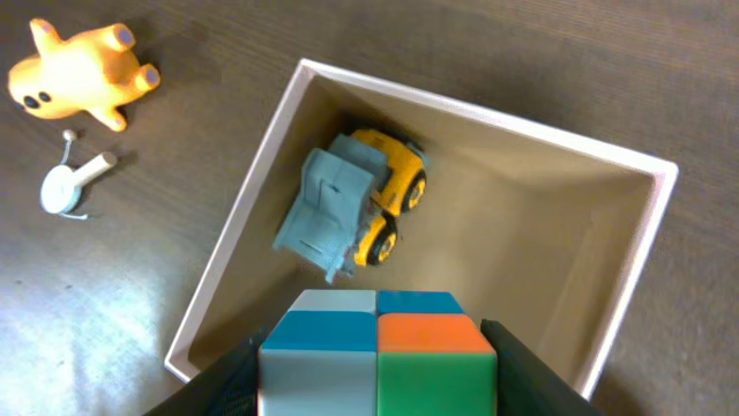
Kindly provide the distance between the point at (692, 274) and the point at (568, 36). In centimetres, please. 18.1 cm.
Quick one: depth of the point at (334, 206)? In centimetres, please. 22.6 cm.
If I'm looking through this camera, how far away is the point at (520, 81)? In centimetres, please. 27.9 cm.
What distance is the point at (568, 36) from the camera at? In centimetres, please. 27.5 cm.
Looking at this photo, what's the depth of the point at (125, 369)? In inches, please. 13.1 in.
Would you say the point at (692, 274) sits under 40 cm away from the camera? Yes.
